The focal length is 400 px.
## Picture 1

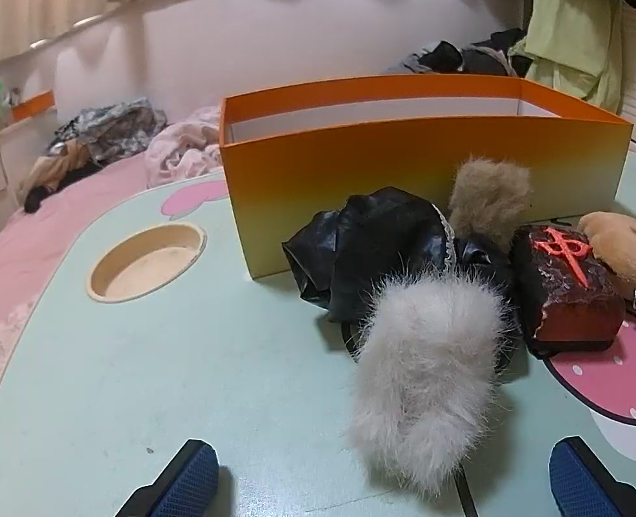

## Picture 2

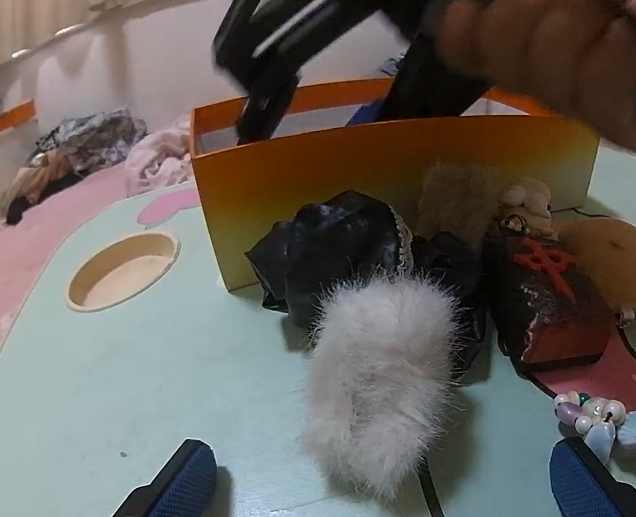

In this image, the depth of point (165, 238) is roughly 0.24 m.
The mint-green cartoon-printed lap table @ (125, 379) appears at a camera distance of 0.14 m.
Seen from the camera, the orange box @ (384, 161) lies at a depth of 0.17 m.
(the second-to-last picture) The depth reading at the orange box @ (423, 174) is 0.17 m.
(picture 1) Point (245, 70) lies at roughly 1.28 m from the camera.
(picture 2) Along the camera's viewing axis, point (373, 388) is 0.08 m out.
